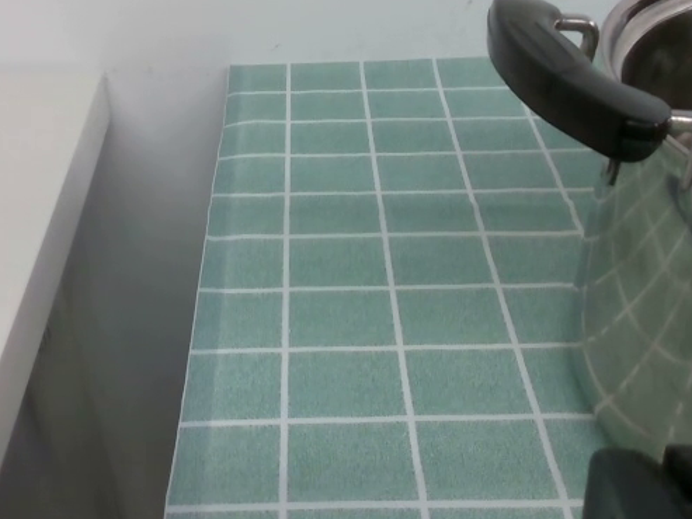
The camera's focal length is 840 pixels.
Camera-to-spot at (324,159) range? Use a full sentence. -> The spot at (324,159) appears at a camera distance of 47.0 cm.
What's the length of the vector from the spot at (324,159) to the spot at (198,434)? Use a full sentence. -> A straight line from the spot at (324,159) to the spot at (198,434) would be 20.5 cm long.
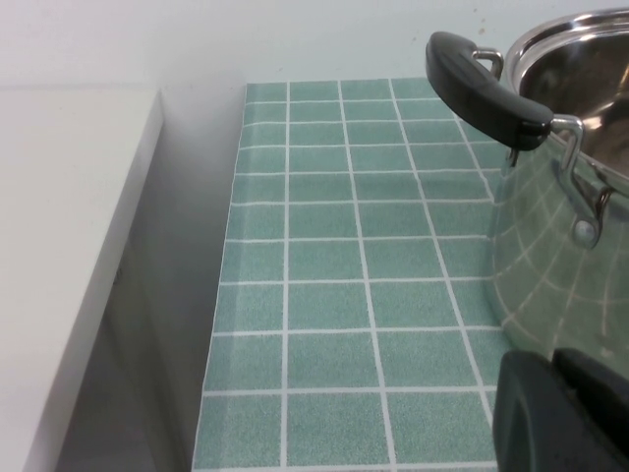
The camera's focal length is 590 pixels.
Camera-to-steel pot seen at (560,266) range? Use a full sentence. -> The steel pot seen at (560,266) appears at a camera distance of 25.7 cm.
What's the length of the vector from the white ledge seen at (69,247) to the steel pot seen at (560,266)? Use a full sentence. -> A straight line from the white ledge seen at (69,247) to the steel pot seen at (560,266) would be 28.4 cm long.
